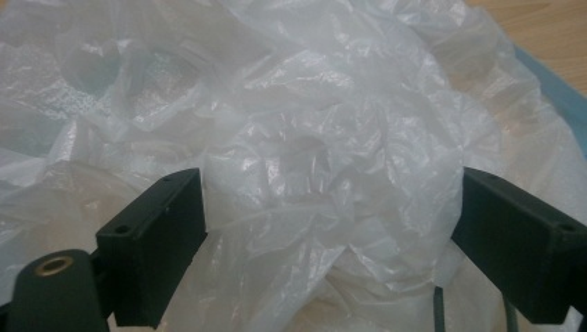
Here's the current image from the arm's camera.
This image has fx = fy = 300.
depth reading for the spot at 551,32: 227 millimeters
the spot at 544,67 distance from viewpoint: 203 millimeters
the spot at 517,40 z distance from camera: 222 millimeters
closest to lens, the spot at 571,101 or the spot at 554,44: The spot at 571,101
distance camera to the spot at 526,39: 223 millimeters
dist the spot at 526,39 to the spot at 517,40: 8 millimeters
